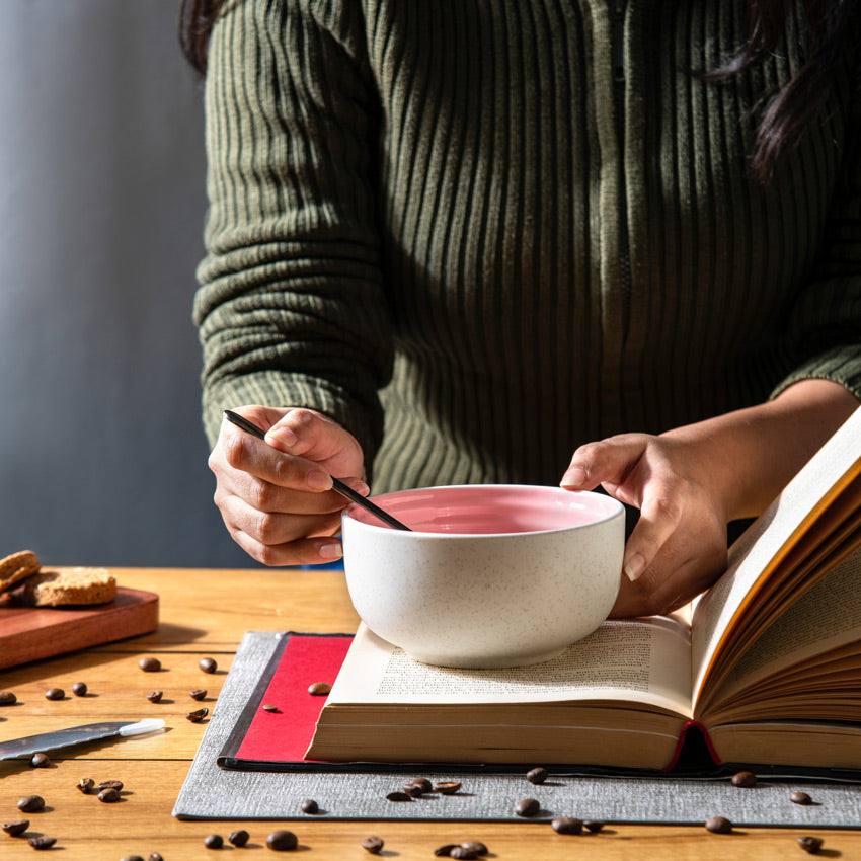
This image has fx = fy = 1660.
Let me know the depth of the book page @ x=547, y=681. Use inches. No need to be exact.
Roughly 30 inches from the viewpoint.

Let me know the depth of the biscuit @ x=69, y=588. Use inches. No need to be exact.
Roughly 37 inches from the viewpoint.

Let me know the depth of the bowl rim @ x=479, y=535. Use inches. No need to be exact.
Roughly 29 inches from the viewpoint.

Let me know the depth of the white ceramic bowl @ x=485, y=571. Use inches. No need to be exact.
Roughly 29 inches from the viewpoint.

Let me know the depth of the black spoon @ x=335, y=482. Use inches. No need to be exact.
Roughly 33 inches from the viewpoint.

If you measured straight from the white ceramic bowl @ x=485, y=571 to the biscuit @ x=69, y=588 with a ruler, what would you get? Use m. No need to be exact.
It's about 0.31 metres.

